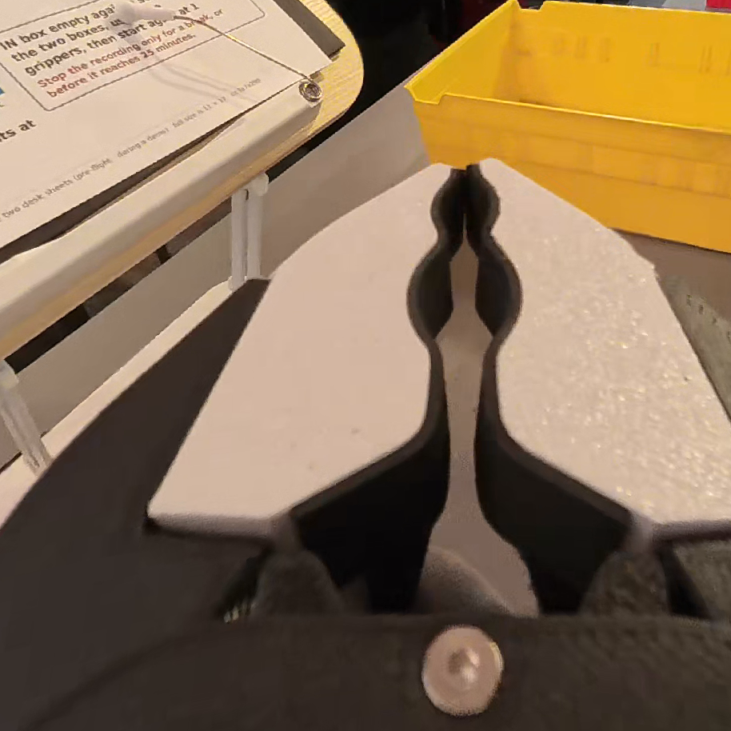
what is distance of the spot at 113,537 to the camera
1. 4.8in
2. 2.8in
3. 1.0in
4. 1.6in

2.

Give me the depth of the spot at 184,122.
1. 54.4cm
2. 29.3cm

2.

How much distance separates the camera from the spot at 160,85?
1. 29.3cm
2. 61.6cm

1.

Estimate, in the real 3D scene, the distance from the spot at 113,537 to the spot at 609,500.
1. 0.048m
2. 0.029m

1.

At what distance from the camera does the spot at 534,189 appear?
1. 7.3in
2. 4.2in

2.

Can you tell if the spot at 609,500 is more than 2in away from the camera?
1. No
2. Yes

2.

